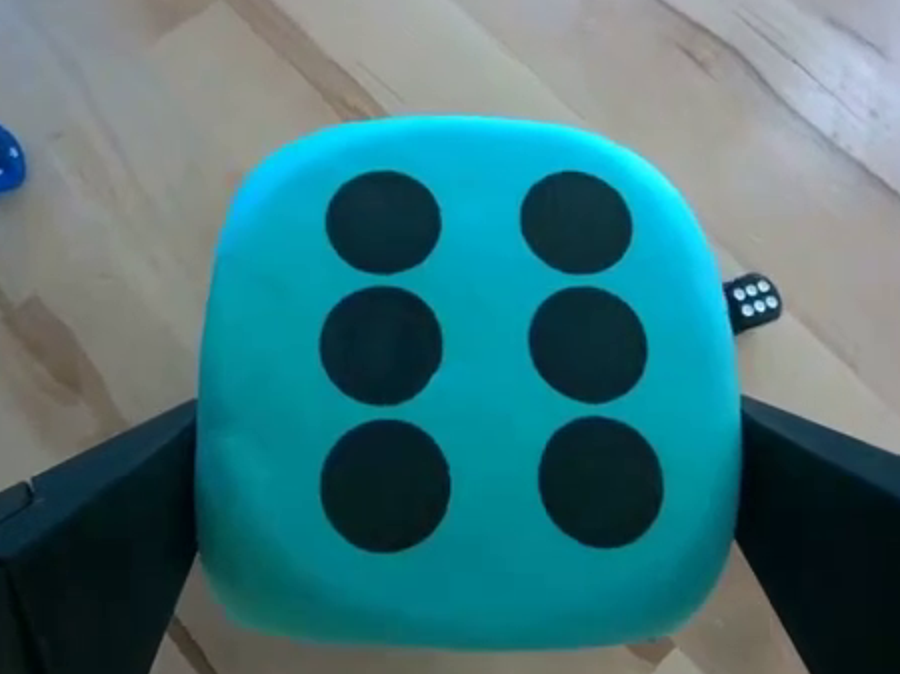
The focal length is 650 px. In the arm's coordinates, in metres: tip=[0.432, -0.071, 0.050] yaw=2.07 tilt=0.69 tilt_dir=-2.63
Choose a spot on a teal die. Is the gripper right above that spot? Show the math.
Teal die: pixel (467, 373)
Where the gripper would land: (477, 432)
Gap right in the picture ~ -0.003 m
Gap up in the picture ~ 0.005 m
Picture right, in the arm's axes = (cos(yaw), sin(yaw)) = (cos(2.07), sin(2.07)) = (-0.479, 0.878)
Picture up, in the arm's axes = (-sin(yaw), cos(yaw)) = (-0.878, -0.479)
Move = gap right * picture right + gap up * picture up = -0.003 * (-0.479, 0.878) + 0.005 * (-0.878, -0.479) = (-0.003, -0.005) m
Goal = tip + move = (0.432, -0.071) + (-0.003, -0.005) = (0.429, -0.076) m
Distance to move = sqrt((-0.003)**2 + (-0.005)**2) = 0.006 m
Lined up (within 0.02 m)? 0.006 < 0.02, so yes
